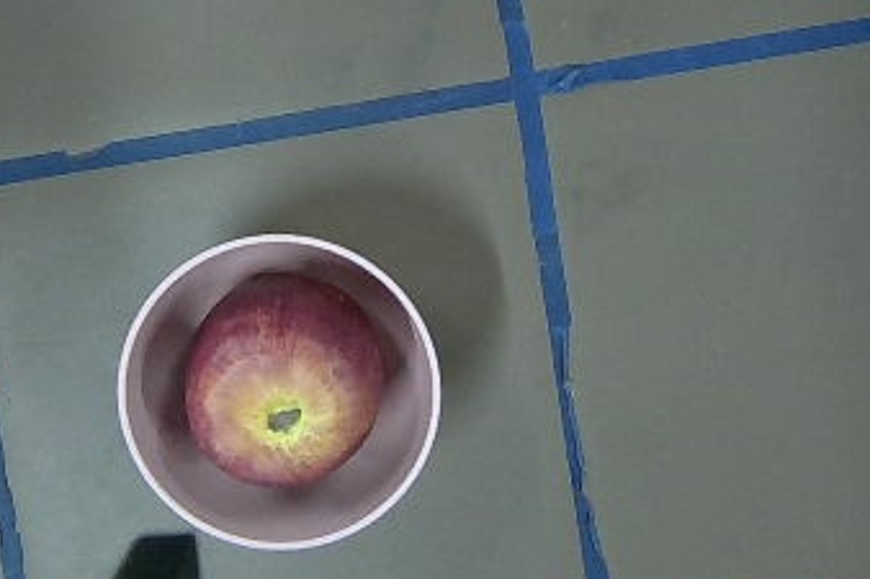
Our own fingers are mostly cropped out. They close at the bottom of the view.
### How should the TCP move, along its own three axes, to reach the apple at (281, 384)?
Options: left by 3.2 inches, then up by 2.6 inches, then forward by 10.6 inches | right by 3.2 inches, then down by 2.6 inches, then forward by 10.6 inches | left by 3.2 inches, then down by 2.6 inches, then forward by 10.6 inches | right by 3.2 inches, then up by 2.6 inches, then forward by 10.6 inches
left by 3.2 inches, then down by 2.6 inches, then forward by 10.6 inches

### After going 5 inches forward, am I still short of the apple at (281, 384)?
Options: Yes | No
Yes

